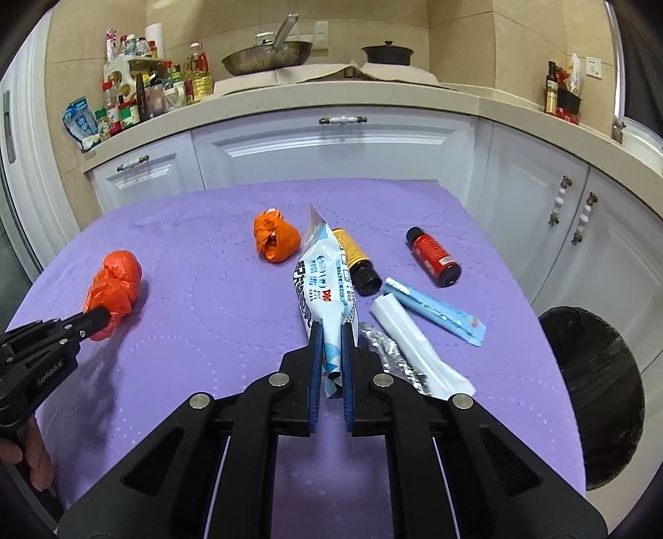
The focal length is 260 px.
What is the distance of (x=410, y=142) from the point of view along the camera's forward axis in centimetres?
62.5

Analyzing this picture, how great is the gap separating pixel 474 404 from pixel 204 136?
2.348 feet

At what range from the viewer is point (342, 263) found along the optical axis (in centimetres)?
16.0

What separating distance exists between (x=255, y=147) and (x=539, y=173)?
0.71m

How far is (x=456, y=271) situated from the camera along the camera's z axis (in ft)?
0.66

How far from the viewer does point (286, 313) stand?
0.20 metres

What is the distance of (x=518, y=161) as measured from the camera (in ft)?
1.58

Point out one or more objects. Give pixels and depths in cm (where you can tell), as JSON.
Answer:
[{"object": "brown bottle", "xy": [358, 261], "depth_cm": 20.6}, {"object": "light blue stick packet", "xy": [439, 311], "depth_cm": 17.4}, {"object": "red bottle", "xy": [435, 257], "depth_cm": 20.9}, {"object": "cluttered counter", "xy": [331, 95], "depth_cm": 51.3}, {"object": "black-lined bin", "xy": [597, 393]}, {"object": "white packet", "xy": [410, 339], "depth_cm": 15.3}]

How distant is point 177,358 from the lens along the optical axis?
16.2cm

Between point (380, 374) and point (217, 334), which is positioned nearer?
point (380, 374)

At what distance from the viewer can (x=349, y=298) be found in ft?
0.46

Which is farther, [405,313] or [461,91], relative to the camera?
[461,91]

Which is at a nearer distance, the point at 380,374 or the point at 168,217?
the point at 380,374

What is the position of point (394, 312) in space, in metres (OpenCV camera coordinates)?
(0.042, 0.031, 0.172)

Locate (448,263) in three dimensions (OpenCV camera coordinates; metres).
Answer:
(0.096, -0.004, 0.198)

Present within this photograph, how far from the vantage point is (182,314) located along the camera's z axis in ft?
0.65

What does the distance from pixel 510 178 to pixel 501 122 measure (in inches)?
6.17

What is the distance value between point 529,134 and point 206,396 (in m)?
0.71
